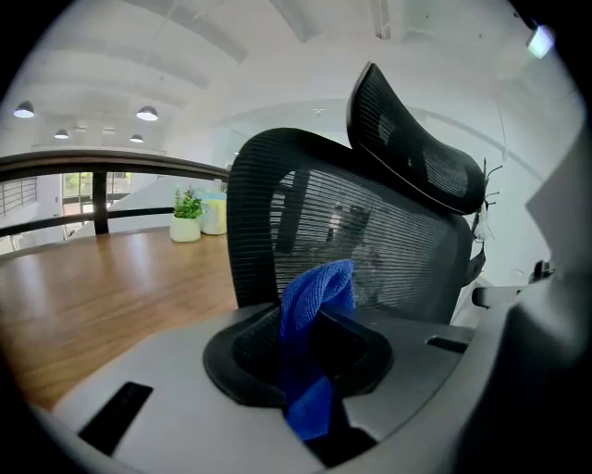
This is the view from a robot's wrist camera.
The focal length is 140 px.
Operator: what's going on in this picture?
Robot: a fisheye view of a bright indoor space shows a black mesh office chair with a blue cloth draped on it, next to a wooden surface with a small green plant in a pale pot.
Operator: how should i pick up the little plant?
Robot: hold it by the pot, keep it upright
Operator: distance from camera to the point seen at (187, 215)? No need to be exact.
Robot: approx. 386 millimetres
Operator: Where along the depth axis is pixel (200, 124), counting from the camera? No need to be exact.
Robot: approx. 2412 millimetres
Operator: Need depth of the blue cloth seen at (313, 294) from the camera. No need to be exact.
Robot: approx. 86 millimetres
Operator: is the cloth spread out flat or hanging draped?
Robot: it's hanging draped, not spread out flat.
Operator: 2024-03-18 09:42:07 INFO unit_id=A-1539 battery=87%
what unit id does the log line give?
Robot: A-1539
